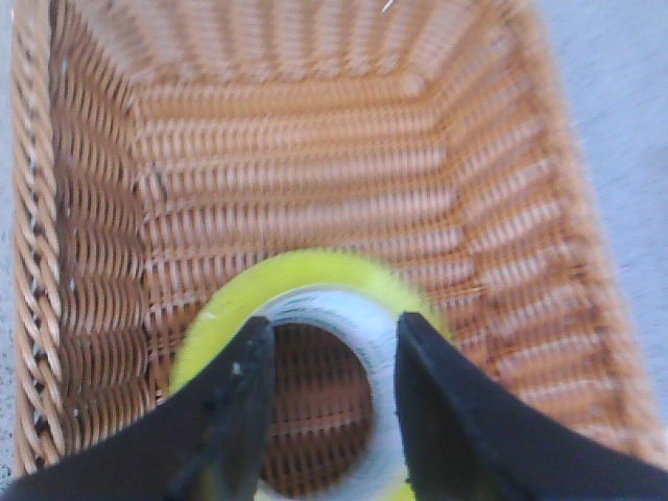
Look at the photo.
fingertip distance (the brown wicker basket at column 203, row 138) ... 8 in.
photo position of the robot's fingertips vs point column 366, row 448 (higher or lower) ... Higher.
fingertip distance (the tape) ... 4 in.
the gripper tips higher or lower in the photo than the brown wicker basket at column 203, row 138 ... Lower.
